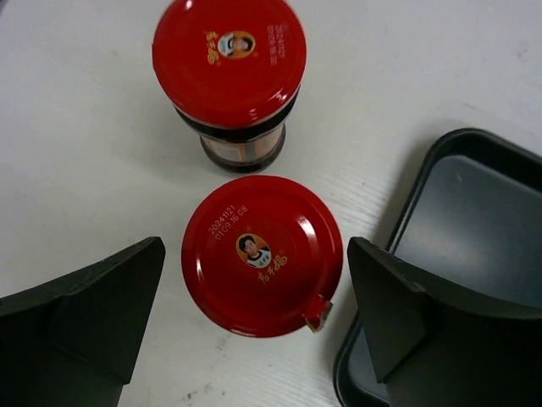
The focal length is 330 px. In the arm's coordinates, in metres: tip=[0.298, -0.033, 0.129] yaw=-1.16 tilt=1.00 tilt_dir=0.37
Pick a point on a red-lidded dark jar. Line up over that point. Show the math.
Red-lidded dark jar: at (230, 57)
Going straight down, the gripper lands at: (254, 244)
Error right in the image: about -0.010 m
Error up in the image: about 0.078 m
Image right, in the arm's axes = (cos(yaw), sin(yaw)) = (cos(-1.16), sin(-1.16)) = (0.399, -0.917)
Image up, in the arm's axes = (-sin(yaw), cos(yaw)) = (0.917, 0.399)
Move = error right * image right + error up * image up = -0.010 * (0.399, -0.917) + 0.078 * (0.917, 0.399) = (0.068, 0.040) m
Goal = tip + move = (0.298, -0.033) + (0.068, 0.040) = (0.366, 0.007) m
Length of the move = sqrt(0.068^2 + 0.040^2) = 0.079 m
Lined up to begin with (within 0.02 m)? 0.079 >= 0.02, so no
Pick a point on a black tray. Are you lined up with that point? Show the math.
Black tray: at (471, 216)
Going straight down, the gripper lands at: (254, 244)
Error right in the image: about 0.184 m
Error up in the image: about 0.022 m
Image right, in the arm's axes = (cos(yaw), sin(yaw)) = (cos(-1.16), sin(-1.16)) = (0.399, -0.917)
Image up, in the arm's axes = (-sin(yaw), cos(yaw)) = (0.917, 0.399)
Move = error right * image right + error up * image up = 0.184 * (0.399, -0.917) + 0.022 * (0.917, 0.399) = (0.094, -0.160) m
Goal = tip + move = (0.298, -0.033) + (0.094, -0.160) = (0.392, -0.193) m
Length of the move = sqrt(0.094^2 + (-0.160)^2) = 0.186 m
Lined up (within 0.02 m)? 0.186 >= 0.02, so no
